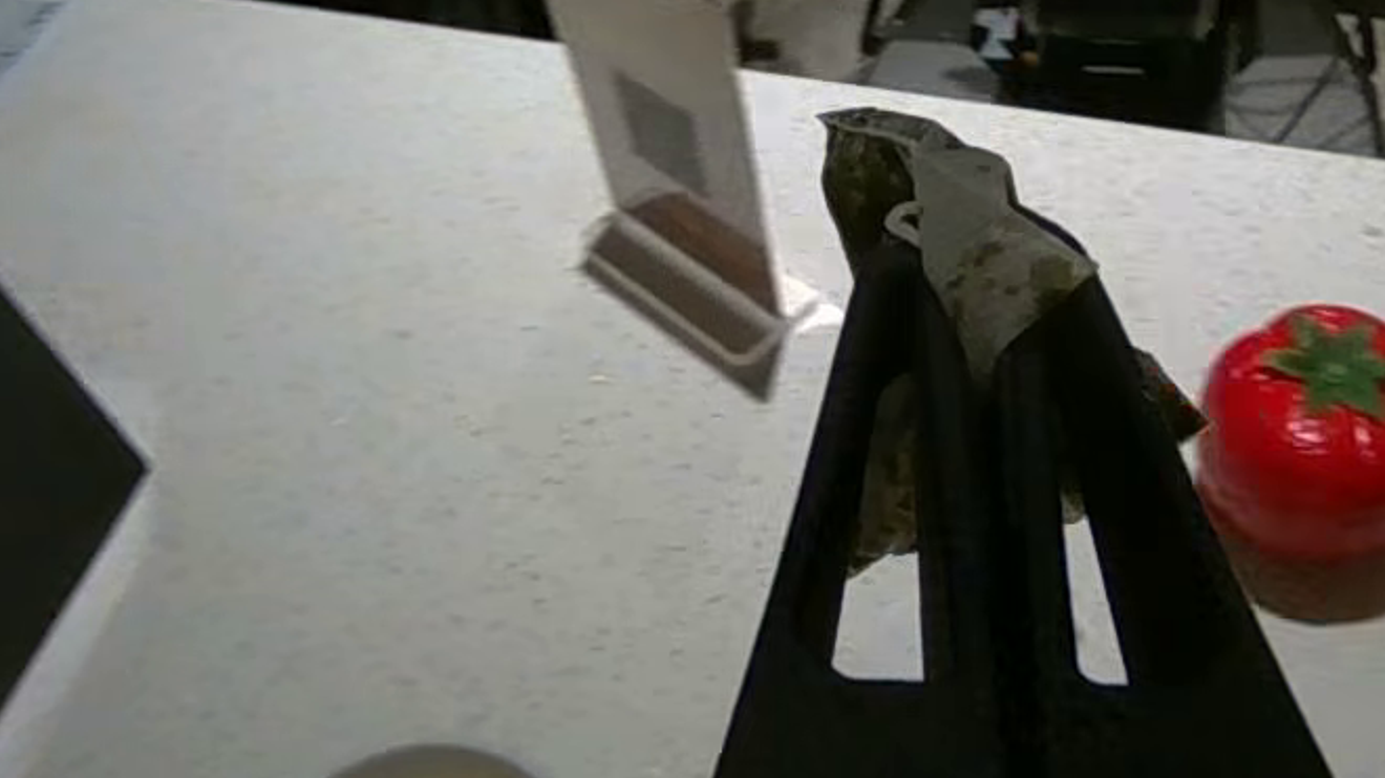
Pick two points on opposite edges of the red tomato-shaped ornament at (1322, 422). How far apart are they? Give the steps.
Real size ≈ 8.2 cm
Endpoints: (1316, 565), (1327, 305)
Size in pixels = √((1327 - 1316)² + (565 - 305)²) = 260 px
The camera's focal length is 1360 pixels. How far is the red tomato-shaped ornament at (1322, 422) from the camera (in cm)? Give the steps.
Distance = focal length × real size / size in pixels = 1360 × 8.2 / 260 = 42.9 cm
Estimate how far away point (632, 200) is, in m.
0.552
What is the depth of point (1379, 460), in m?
0.402
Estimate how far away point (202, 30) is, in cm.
68.4
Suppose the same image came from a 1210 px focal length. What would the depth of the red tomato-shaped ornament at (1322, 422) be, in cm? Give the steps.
Distance = focal length × real size / size in pixels = 1210 × 8.2 / 260 = 38.2 cm
